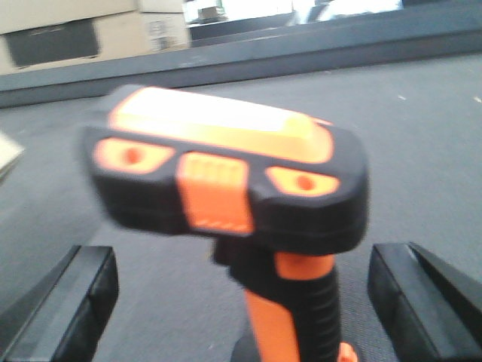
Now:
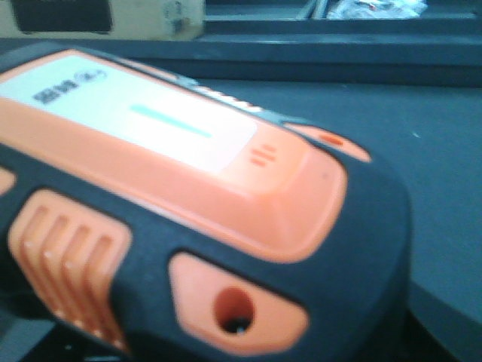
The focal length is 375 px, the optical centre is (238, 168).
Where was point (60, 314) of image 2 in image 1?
on the gripper
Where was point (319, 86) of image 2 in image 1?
[304, 76]
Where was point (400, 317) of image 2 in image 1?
on the gripper
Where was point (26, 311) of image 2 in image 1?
on the gripper
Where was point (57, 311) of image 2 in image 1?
on the gripper
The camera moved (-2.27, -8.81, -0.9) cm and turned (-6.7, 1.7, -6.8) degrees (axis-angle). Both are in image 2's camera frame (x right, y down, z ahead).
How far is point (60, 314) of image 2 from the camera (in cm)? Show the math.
Same point in image 1: it moves with the camera, so can't triangulate
Depth ≈ 6.6 cm
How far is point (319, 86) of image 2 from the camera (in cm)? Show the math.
Same point in image 1: (304, 76)
Lens distortion: small
With the camera's turn undone = (304, 76) rotated by (6.7, -1.7, 6.8) degrees = (308, 37)
Disparity in y = 37 - 86 = -49 px
Pixels from centre = 37 - 168 = -131 px
Depth = (focal length * move down - pixels from centre * move ahead) / disparity = (375 * (-8.81) - (-131) * (-0.9)) / (-49) = (-3303.75 - 117.9) / (-49) = -3421.65 / (-49) = 69.8 cm
